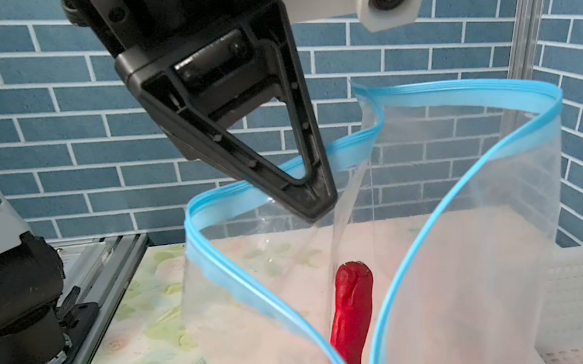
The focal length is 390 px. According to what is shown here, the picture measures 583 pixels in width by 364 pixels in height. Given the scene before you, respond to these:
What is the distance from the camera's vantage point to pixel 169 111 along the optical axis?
157mm

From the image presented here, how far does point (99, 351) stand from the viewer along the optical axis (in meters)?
0.518

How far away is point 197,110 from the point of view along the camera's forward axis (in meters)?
0.158

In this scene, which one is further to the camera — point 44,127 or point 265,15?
point 44,127

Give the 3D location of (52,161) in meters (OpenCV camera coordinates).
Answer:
(-0.382, -0.024, 0.753)

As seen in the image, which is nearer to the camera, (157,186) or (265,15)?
(265,15)

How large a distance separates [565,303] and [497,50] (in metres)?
0.495

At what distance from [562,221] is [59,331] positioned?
2.531 ft

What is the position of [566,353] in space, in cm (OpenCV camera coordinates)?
(32.3, 18.8, 39.7)

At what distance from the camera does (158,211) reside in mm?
788

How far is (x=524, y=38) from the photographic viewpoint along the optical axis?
0.703m

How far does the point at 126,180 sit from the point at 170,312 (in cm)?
28.3

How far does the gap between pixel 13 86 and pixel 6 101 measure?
0.090 feet

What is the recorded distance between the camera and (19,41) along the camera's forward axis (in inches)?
27.43

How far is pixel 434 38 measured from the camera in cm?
71.4

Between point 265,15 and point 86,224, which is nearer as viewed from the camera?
point 265,15

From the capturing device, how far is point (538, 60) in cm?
69.3

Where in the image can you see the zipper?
(458,97)
